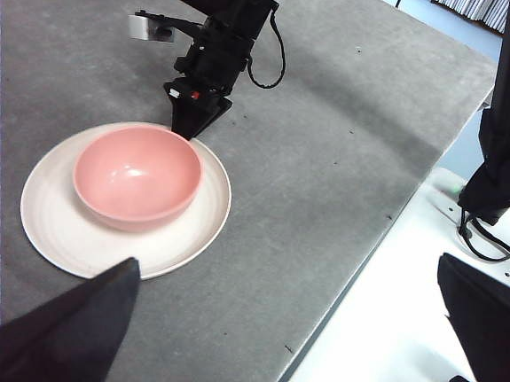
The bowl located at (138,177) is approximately 125mm in width.
